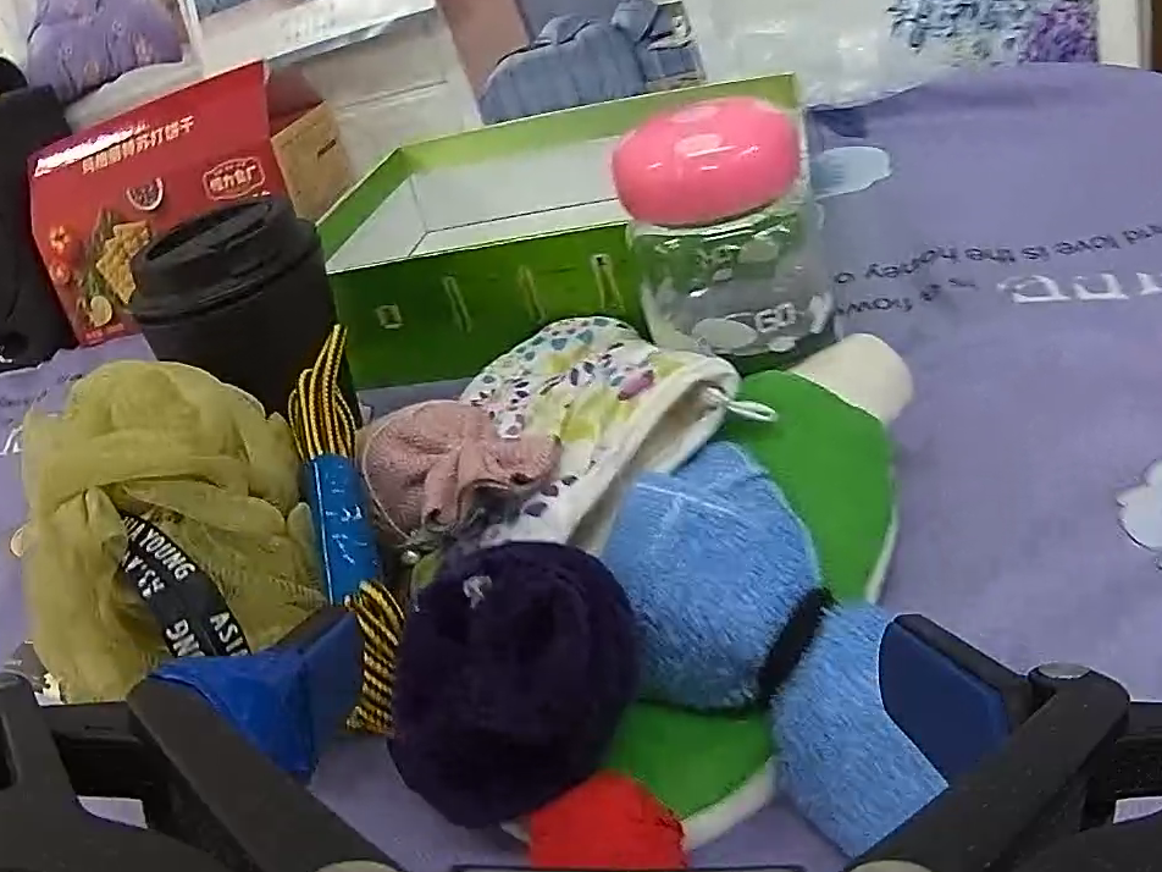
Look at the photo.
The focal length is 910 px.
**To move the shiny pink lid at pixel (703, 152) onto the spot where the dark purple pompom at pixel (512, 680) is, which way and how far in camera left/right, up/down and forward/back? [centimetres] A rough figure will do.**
5 cm left; 14 cm down; 11 cm back.

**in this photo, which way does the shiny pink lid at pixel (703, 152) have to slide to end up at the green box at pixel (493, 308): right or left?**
Left.

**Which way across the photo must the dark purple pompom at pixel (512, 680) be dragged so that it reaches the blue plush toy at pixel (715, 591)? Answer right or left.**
Right.

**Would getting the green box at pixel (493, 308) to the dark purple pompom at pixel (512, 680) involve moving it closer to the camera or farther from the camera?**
Closer.

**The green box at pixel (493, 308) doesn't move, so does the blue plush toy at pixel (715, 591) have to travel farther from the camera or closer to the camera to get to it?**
Farther.

